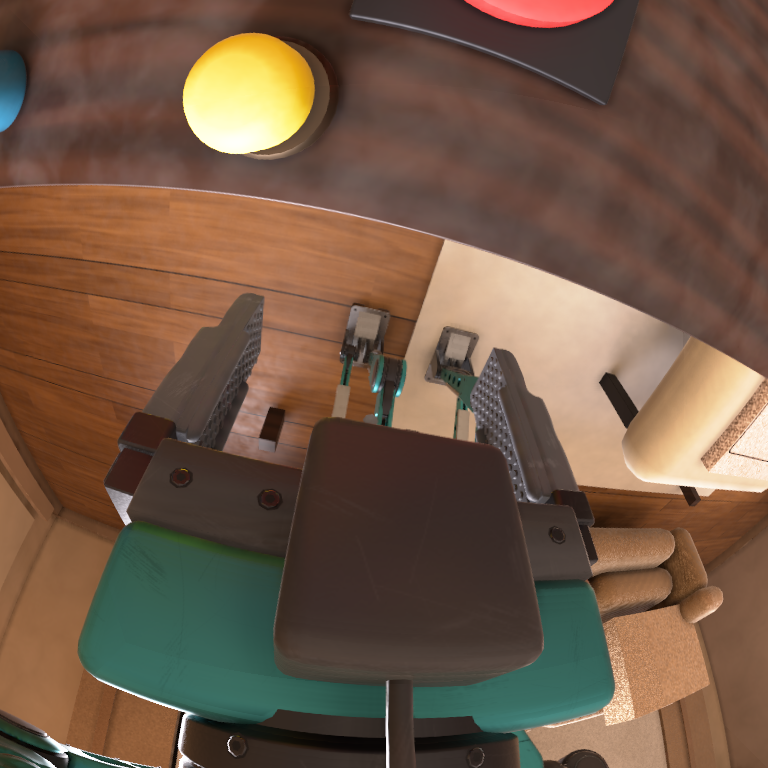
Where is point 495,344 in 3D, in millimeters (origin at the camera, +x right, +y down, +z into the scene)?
(344, -122, 1143)

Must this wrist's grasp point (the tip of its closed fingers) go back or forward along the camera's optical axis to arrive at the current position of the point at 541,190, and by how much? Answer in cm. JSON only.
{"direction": "forward", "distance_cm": 2.8}

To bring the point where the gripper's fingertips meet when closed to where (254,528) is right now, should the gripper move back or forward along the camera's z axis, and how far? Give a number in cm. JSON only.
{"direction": "back", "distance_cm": 9.7}

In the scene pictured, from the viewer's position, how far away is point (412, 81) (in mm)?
152

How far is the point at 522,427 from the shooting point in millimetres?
118

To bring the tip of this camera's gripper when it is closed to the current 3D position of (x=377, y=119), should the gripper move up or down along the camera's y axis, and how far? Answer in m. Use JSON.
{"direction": "up", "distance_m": 0.123}

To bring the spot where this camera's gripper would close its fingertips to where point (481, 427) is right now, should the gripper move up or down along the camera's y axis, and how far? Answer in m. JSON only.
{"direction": "down", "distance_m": 0.032}

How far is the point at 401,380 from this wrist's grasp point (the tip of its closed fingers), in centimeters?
52.8

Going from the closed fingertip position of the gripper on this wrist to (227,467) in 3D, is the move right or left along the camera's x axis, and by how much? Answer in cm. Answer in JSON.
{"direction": "left", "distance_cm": 2.6}

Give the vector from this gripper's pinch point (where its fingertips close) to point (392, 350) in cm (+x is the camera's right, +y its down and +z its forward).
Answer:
(3.0, -8.9, 102.8)

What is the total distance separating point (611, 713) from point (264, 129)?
194.5 cm

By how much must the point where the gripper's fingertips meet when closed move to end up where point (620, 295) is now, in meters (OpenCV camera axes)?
(0.166, -0.046, 0.065)

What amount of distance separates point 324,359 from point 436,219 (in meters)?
1.03

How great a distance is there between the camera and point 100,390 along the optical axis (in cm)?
132.5

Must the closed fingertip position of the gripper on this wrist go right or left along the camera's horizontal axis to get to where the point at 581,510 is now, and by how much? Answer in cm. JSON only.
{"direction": "right", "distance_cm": 5.8}

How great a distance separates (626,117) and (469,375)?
67.5 centimetres

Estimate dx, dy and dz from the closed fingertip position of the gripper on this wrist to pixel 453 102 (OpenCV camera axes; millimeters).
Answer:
(40, -131, 1)

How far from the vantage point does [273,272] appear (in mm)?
1027

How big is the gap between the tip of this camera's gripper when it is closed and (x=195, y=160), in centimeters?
15.6

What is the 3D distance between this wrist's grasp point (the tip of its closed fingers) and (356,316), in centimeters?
94.9
